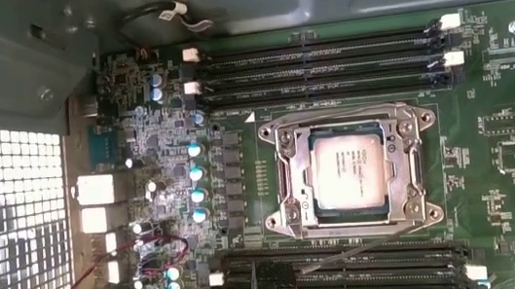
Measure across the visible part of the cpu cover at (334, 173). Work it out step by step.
Real size ≈ 8.2 cm
Edge pixels: (277, 178), (420, 166)
Size in the image = √((420 - 277)² + (178 - 166)²) = 144 px
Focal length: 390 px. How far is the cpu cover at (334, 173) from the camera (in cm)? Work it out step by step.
Depth = focal length · real size / size in the image = 390 · 8.2 / 144 = 22.2 cm
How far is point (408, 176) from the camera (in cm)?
21.7
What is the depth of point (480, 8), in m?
0.22
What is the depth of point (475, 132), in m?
0.22
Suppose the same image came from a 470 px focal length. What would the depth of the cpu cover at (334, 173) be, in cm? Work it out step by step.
Depth = focal length · real size / size in the image = 470 · 8.2 / 144 = 26.8 cm
